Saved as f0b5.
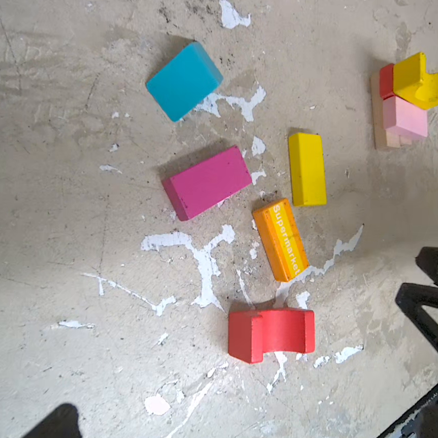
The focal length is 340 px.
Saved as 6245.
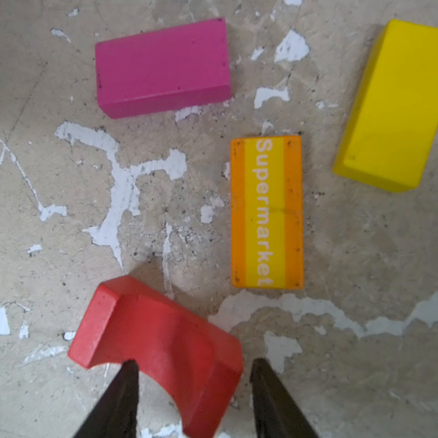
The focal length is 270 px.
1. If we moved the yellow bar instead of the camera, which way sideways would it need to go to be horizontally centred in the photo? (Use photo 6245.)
Left.
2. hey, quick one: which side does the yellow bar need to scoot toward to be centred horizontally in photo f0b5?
Left.
